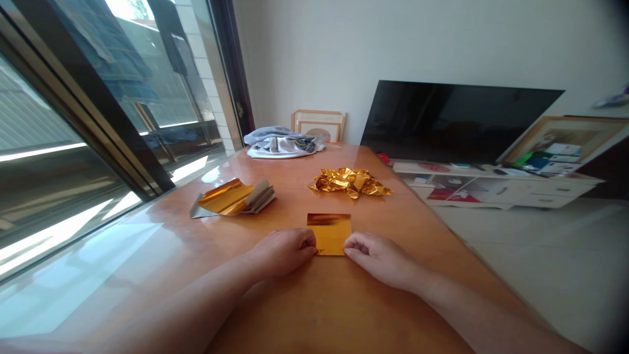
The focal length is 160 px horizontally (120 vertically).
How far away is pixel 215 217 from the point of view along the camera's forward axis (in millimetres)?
401

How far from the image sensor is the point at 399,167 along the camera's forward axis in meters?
1.422

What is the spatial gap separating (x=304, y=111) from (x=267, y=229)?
1.457m

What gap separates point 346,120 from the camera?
151.9 cm

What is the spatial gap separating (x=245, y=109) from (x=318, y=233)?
1281 mm

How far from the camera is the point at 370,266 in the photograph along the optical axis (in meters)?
0.245

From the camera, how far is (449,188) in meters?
1.645

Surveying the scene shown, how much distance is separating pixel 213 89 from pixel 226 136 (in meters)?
0.444

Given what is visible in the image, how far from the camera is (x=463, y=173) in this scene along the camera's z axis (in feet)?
4.671

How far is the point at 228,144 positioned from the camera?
149.4 centimetres

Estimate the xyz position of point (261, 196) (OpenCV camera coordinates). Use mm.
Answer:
(-137, 68, 409)

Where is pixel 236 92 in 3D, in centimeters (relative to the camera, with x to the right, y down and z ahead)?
(-53.4, -77.5, 113.0)

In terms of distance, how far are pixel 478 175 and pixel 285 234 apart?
190.0cm

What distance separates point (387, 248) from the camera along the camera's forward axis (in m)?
0.248

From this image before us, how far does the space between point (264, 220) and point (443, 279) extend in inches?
13.87

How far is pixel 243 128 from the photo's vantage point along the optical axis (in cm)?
129.7

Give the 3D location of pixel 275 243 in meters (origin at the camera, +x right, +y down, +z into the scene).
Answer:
(-0.062, 0.139, 0.245)
